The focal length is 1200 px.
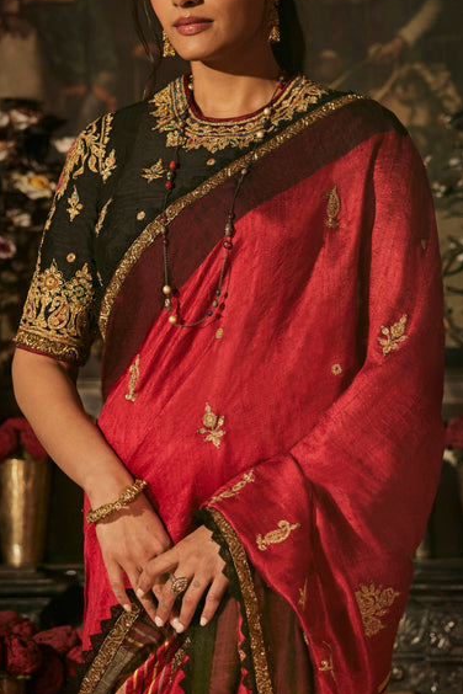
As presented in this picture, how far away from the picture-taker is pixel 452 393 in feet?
11.2

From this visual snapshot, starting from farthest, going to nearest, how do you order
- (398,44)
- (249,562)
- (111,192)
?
(398,44)
(111,192)
(249,562)

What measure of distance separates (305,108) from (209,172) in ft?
0.47

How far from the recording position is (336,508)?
4.29ft

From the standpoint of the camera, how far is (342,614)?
1.31 metres

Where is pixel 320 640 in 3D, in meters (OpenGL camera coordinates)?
(0.09, -0.31, -1.27)

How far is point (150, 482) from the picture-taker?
135cm

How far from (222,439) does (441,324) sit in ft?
0.94

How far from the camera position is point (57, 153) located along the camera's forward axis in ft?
11.4

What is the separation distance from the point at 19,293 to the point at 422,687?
61.3 inches

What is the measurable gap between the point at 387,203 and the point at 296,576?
0.44 m

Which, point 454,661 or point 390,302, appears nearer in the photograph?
point 390,302

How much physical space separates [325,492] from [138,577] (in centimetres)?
22

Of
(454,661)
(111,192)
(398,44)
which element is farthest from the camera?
(398,44)

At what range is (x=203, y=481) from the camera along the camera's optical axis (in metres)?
1.34

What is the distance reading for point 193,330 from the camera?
1.38m

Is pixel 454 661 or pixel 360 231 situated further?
pixel 454 661

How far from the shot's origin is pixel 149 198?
57.2 inches

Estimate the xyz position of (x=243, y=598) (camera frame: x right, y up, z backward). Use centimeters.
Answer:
(1, -26, -124)

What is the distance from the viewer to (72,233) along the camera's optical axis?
1.47 meters

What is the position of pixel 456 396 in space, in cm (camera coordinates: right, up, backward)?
(64, -14, -340)

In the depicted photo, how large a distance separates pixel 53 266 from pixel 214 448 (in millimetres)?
321
